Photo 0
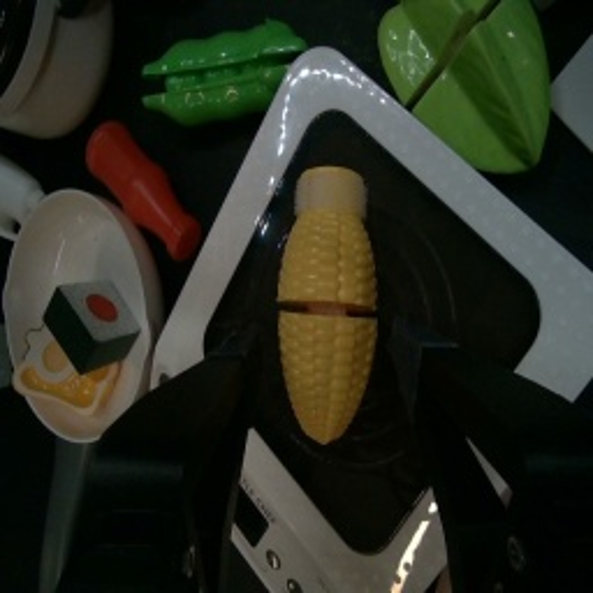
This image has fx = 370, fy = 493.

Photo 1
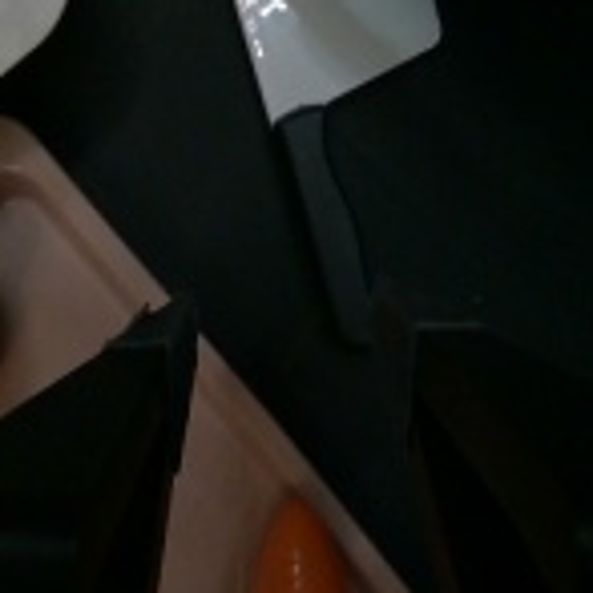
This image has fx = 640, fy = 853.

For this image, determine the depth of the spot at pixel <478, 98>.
Around 17.4 cm.
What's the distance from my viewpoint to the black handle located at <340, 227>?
Around 16.6 cm.
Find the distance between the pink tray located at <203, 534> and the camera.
Around 16.6 cm.
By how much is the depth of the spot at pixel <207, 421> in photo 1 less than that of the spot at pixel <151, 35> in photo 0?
9.8 cm.
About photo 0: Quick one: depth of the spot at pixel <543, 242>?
Around 14.2 cm.
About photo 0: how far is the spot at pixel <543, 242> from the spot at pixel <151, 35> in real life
Around 26.6 cm.
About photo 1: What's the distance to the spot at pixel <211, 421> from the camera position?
Around 16.3 cm.
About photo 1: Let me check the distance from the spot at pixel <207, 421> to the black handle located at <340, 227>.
Around 5.1 cm.
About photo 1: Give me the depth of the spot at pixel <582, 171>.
Around 17.9 cm.
